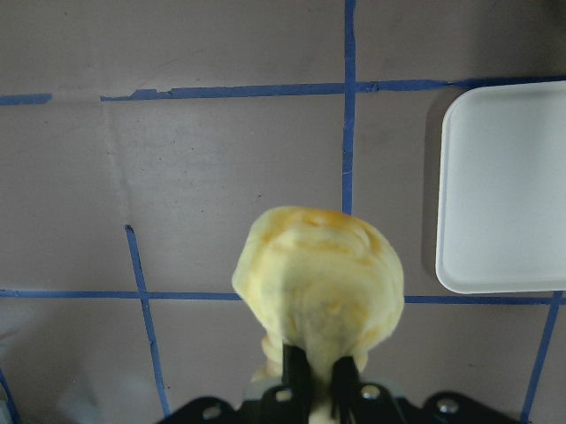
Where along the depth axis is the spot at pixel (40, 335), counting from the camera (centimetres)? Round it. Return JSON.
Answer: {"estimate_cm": 55}
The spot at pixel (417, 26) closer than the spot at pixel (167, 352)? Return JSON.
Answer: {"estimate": true}
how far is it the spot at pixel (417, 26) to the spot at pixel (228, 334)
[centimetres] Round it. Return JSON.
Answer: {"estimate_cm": 40}
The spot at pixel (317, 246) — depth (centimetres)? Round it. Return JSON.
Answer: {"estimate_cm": 16}
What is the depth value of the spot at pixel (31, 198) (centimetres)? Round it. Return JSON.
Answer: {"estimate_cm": 47}
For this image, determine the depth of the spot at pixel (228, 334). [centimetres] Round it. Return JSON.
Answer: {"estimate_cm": 52}
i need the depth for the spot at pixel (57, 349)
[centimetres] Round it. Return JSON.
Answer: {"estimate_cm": 55}
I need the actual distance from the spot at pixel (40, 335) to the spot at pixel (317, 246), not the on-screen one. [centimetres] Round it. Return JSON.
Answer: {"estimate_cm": 54}
